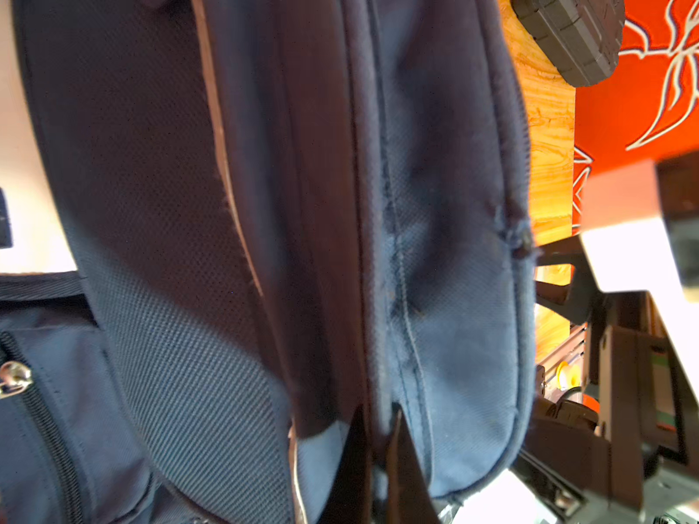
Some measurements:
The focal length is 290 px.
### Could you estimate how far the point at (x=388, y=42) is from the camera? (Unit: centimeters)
I'd estimate 6.2cm.

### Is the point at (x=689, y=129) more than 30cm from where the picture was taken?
Yep.

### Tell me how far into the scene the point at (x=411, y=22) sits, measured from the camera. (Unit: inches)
About 2.4in from the camera.

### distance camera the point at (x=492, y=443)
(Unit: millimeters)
The depth is 106mm.

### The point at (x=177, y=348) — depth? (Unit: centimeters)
The camera is 11.7cm from the point at (x=177, y=348).

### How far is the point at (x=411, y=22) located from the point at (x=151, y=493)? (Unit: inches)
Straight line: 9.9in.

